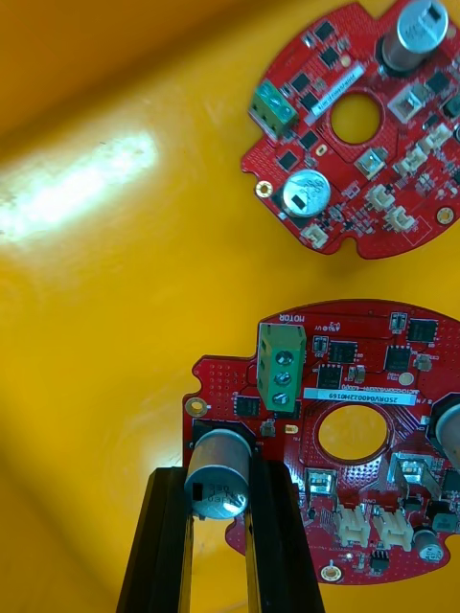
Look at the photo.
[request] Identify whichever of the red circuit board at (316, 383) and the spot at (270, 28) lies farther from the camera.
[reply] the spot at (270, 28)
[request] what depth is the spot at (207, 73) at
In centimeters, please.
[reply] 14.0 centimeters
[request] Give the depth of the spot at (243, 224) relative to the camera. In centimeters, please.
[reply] 15.5 centimeters
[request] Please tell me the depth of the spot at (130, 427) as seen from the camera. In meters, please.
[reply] 0.180 meters
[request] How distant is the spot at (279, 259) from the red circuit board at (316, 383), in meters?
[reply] 0.064 meters
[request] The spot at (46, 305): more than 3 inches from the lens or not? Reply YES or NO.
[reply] YES
